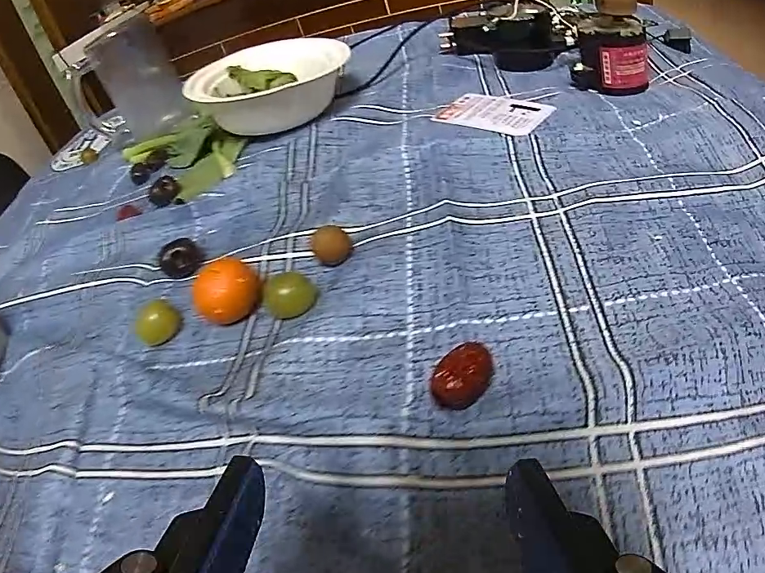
Q1. If the dark plum tows the brown fruit at (331, 244) behind it, which way is the pair heading in the image, left or right?
A1. left

Q2. Does nudging the paper card at (494, 112) toward the left edge of the picture mean closing in on the dark plum sideways?
A2. yes

Q3. Suppose the image were accidentally flipped horizontally. Would the brown fruit at (331, 244) then show up to the left or right of the paper card at (494, 112)?
A3. right

Q4. To crop away whatever lies beyond the dark red jar, on the side opposite the red fruit at (460, 375), which edge of the image would you trim, left or right?
A4. right

Q5. Calling sorted(objects, key=lambda o: o.y) on pixel coordinates with y pointing down, which is last, the dark red jar or the brown fruit at (331, 244)?
A5. the brown fruit

Q6. If a level laser beam moves downward across the image from its top, which of the paper card at (494, 112) or the dark plum does it cross first?
A6. the paper card

